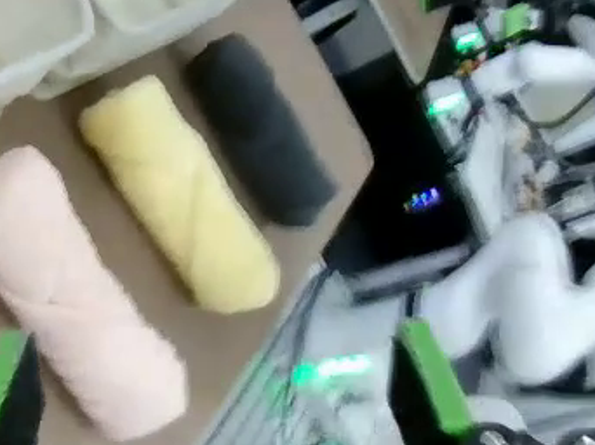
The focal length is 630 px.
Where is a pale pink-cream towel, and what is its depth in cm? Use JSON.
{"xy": [11, 209], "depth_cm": 38.4}
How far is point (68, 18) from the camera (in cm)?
40.3
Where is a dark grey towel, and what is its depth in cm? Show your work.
Pixel: (263, 139)
Edge pixels: (210, 46), (309, 223)
Size in the image = √((309 − 210)² + (223 − 46)²) = 203 px
Actual size ≈ 21.9 cm
Distance from the camera = focal length × actual size ÷ size in the image = 630 × 21.9 ÷ 203 = 68.0 cm
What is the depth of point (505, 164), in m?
2.237
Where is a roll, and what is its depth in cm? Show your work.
Pixel: (159, 160)
Edge pixels: (113, 93), (256, 307)
Size in the image = √((256 − 113)² + (307 − 93)²) = 257 px
Actual size ≈ 22.0 cm
Distance from the camera = focal length × actual size ÷ size in the image = 630 × 22.0 ÷ 257 = 53.9 cm
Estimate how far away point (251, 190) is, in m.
0.690
